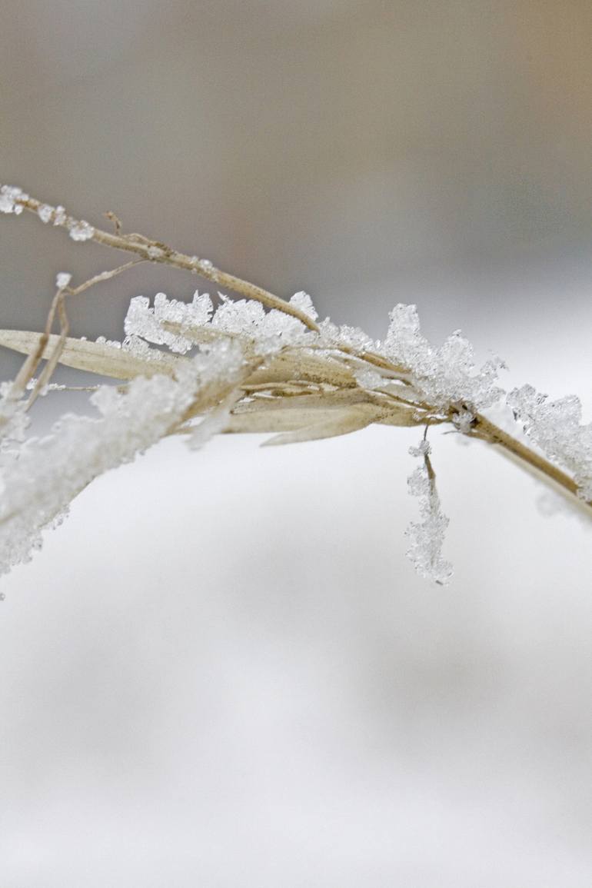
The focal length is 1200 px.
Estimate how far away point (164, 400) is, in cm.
8.2
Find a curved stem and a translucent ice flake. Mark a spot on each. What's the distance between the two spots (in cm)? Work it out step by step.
Curved stem: at (183, 261), depth ~ 8.9 cm
Translucent ice flake: at (429, 522), depth ~ 10.4 cm
Offset across the image ~ 2.8 cm
Depth offset = 10.4 - 8.9 = 1.5 cm
Distance = sqrt(offset across the image**2 + depth offset**2) = sqrt(2.8**2 + 1.5**2) = 3.2 cm
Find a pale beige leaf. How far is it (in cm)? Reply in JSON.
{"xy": [330, 425], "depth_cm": 9.7}
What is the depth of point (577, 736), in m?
0.14
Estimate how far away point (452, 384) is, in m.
0.10
